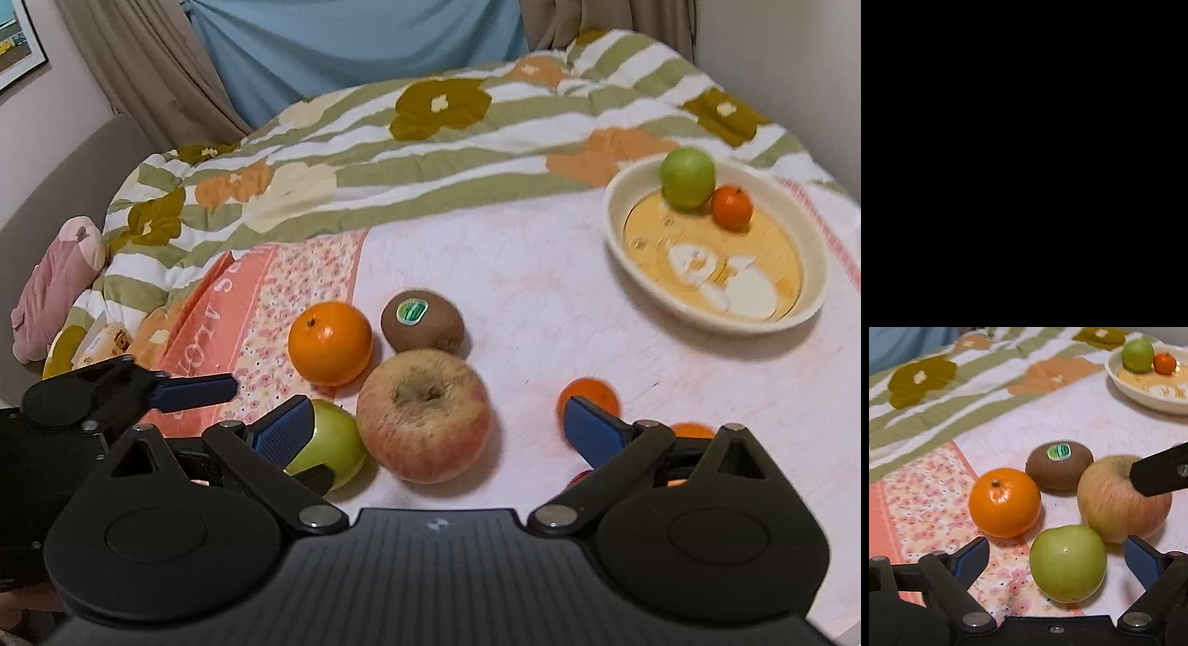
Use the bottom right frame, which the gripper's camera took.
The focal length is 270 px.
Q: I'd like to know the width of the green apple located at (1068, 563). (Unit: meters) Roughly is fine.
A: 0.05 m
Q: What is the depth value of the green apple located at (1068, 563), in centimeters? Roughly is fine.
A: 17 cm
